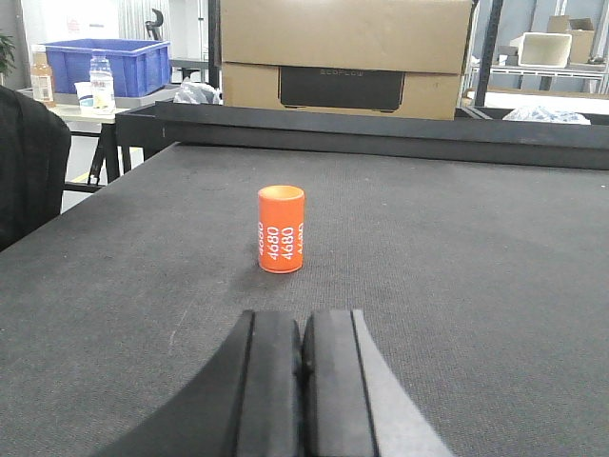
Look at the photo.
What's the straight distance from the cylindrical capacitor over to the worktop? In mm, please.

about 179 mm

What does the cylindrical capacitor measure lengthwise? In mm, please.

about 87 mm

Does the cylindrical capacitor measure wider than 100 mm across? (yes/no)

no

Which one is closer up, the blue crate or the cylindrical capacitor?

the cylindrical capacitor

